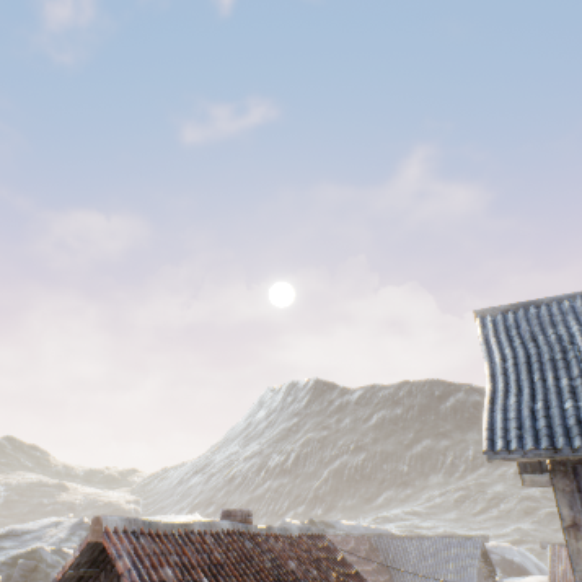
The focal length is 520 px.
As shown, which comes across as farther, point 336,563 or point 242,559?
point 336,563

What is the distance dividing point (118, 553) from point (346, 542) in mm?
30479

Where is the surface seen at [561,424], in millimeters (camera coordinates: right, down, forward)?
(3563, 1826, 7835)

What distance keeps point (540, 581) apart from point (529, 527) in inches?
1494

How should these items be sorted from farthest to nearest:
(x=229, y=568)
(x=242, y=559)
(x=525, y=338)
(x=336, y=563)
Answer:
(x=336, y=563) → (x=525, y=338) → (x=242, y=559) → (x=229, y=568)

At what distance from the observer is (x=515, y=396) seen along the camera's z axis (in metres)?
8.65

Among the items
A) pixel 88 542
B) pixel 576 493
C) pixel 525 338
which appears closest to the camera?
pixel 88 542

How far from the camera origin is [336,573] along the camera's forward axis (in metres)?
11.7

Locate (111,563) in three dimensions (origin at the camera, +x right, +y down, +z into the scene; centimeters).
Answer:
(-274, 408, 750)

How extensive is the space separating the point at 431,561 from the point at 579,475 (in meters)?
29.6

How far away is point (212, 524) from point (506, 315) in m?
6.81

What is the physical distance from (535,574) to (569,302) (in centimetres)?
5020

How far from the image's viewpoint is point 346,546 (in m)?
33.4

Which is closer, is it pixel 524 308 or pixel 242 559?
pixel 242 559

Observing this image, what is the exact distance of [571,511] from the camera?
25.2ft

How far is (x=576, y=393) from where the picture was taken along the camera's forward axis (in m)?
8.44

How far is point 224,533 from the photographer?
9.45 meters

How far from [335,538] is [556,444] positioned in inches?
1146

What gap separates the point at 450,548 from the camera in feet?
111

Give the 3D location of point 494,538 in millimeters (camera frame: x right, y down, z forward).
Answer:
(26398, 33590, 76403)

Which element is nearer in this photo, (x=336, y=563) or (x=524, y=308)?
(x=524, y=308)

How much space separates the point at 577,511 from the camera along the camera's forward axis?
301 inches

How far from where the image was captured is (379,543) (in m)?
36.3
